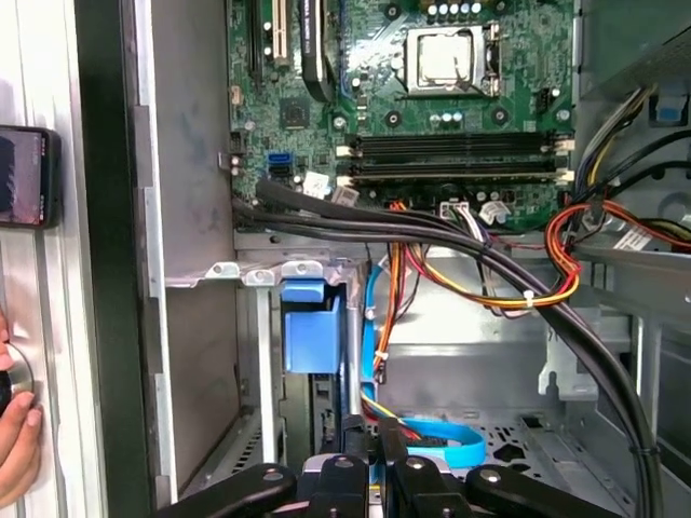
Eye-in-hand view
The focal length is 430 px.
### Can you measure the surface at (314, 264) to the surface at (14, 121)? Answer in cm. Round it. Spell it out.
Thirty-three centimetres.

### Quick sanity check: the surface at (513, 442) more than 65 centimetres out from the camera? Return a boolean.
False

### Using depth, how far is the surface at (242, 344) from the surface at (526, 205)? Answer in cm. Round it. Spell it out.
Twenty-four centimetres.

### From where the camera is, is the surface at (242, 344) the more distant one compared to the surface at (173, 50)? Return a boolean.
True

